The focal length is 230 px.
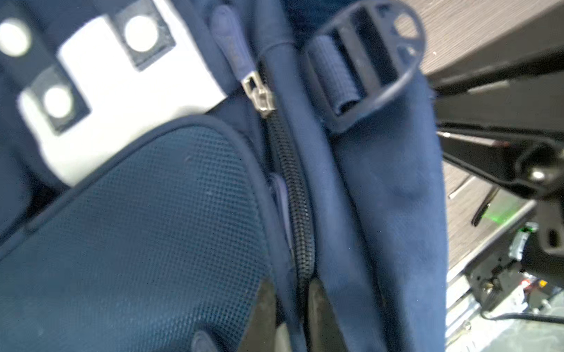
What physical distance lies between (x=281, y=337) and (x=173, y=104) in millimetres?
90

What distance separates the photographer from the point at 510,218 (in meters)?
0.320

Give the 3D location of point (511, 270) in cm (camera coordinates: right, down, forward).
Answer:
(31.9, 12.2, 32.2)

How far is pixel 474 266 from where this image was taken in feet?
1.031

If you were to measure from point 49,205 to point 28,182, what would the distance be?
1.5 centimetres

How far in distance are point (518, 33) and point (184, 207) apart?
0.133 meters

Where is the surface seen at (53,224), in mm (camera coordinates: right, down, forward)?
(-101, 20, 107)

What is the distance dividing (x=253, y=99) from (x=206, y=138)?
0.023 metres

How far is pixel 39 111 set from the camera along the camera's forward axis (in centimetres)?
10.1

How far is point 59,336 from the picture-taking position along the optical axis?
119 millimetres

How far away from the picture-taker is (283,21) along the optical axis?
0.084 m

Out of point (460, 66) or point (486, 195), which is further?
point (486, 195)

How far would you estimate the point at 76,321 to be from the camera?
0.383 ft

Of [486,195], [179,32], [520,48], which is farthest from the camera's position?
[486,195]

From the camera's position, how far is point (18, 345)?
0.122m

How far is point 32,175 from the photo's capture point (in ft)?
0.352

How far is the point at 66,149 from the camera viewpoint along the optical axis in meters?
0.102

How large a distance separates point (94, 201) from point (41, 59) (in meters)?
0.060

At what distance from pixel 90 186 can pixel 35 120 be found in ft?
0.118

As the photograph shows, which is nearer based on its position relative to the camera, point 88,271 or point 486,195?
point 88,271

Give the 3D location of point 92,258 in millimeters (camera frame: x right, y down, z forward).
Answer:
(-85, 34, 109)

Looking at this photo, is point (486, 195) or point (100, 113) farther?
point (486, 195)

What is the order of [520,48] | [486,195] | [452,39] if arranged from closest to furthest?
[520,48] < [452,39] < [486,195]
